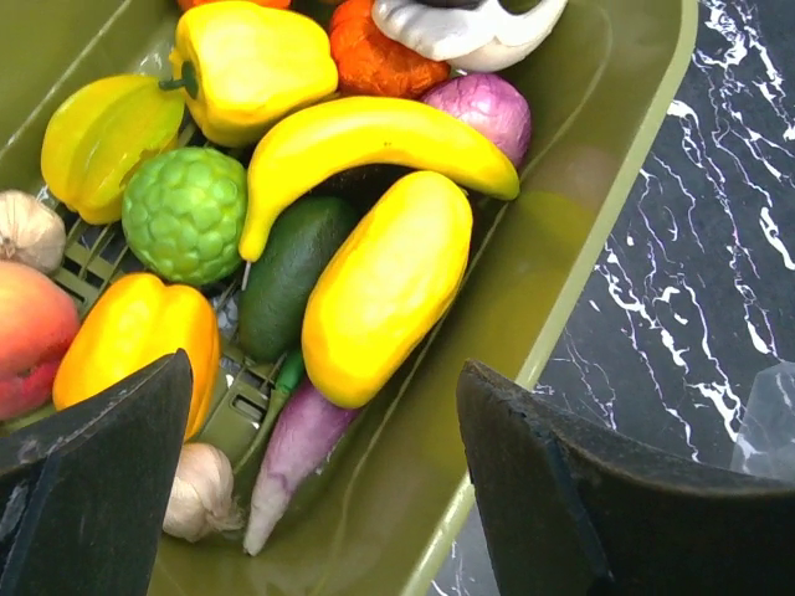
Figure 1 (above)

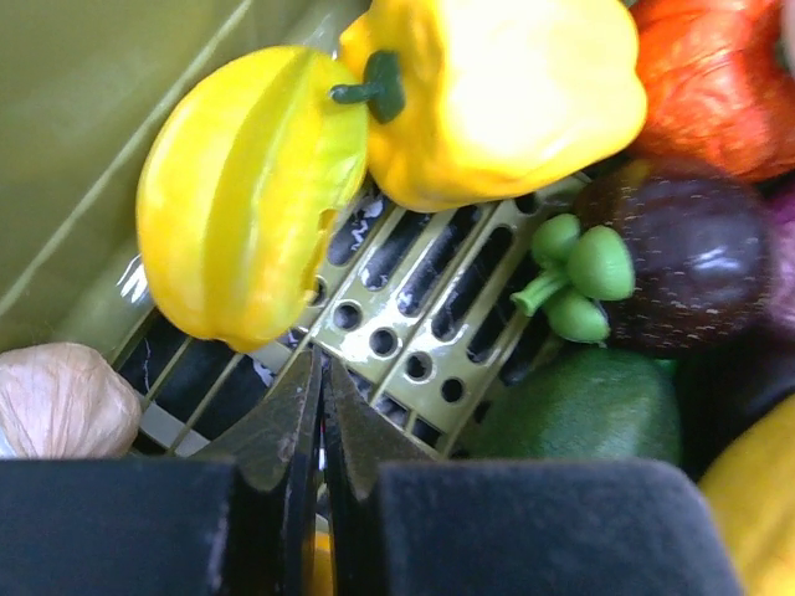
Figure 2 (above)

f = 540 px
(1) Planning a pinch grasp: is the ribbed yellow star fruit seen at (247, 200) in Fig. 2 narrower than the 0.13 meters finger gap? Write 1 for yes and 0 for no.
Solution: 1
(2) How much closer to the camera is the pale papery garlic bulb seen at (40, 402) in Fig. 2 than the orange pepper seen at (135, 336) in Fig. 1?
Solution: 0.112 meters
